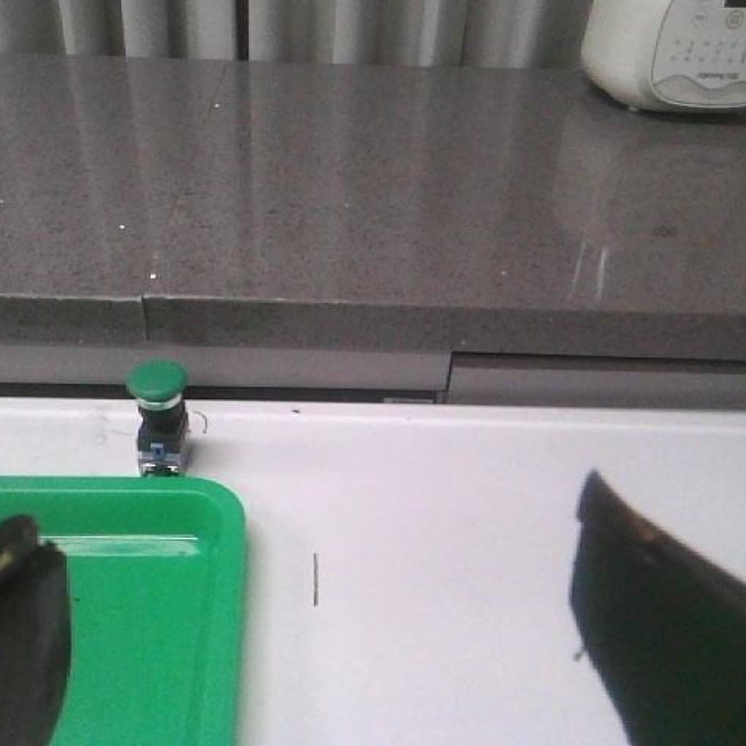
### Is the target, the green button, left or right of where the fingers are?
Left.

### How much reach is still needed along the approach axis to get level with the green button (centimeters)?
About 35.3 cm.

